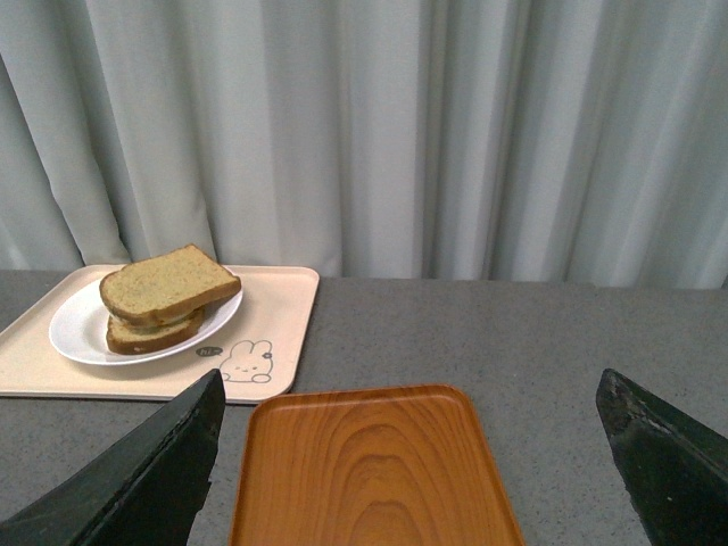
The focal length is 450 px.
the tray at (378, 465) forward offset from the fingertips along the gripper's axis ... 7.4 inches.
